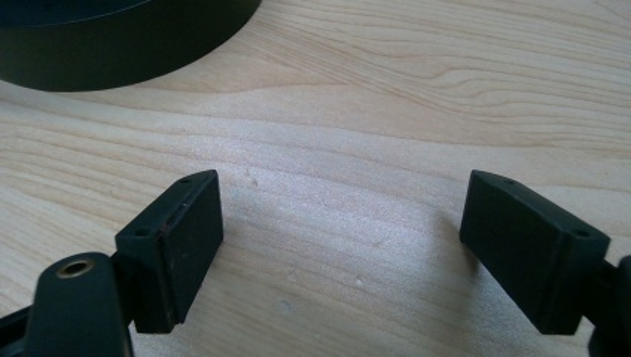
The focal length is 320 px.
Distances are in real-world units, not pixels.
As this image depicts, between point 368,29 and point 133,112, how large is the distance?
10.6 cm

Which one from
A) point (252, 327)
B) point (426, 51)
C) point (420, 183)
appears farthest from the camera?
point (426, 51)

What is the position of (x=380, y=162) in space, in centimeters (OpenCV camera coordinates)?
(2.3, -0.5, 11.4)

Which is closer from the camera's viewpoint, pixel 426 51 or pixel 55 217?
pixel 55 217

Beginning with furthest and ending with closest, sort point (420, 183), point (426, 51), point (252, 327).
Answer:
point (426, 51), point (420, 183), point (252, 327)

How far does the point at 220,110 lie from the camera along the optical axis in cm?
12.5

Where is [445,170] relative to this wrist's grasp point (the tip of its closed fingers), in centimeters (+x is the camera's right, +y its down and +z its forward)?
(3.7, -0.9, 0.0)

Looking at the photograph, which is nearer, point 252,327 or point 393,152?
point 252,327

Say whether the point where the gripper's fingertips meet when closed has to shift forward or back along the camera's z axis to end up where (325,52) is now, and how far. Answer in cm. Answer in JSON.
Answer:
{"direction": "forward", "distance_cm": 2.7}

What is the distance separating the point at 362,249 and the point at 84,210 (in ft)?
0.302

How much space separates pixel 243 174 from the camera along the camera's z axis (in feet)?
0.368

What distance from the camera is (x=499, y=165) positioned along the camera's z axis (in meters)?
0.114

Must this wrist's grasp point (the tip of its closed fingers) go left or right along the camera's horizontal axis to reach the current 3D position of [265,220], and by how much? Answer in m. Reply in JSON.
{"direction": "left", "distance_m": 0.025}

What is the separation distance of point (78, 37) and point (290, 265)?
0.104 metres

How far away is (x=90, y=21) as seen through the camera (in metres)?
0.105

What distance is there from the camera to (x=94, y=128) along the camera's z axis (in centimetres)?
12.1

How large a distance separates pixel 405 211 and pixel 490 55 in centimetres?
8.5

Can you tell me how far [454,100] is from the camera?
5.01 inches

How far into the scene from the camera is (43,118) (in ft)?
0.406

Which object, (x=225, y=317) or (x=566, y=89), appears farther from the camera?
(x=566, y=89)

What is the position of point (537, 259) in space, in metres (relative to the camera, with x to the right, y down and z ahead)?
(0.045, 0.016, 0.064)

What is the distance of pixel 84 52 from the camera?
11.3 cm

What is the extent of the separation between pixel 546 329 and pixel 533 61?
0.119 metres

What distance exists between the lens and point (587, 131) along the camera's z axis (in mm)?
120

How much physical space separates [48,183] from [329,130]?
100 mm

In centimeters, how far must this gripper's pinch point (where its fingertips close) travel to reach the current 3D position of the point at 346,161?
1.3

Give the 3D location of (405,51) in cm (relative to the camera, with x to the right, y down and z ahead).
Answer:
(3.9, -5.5, 14.0)
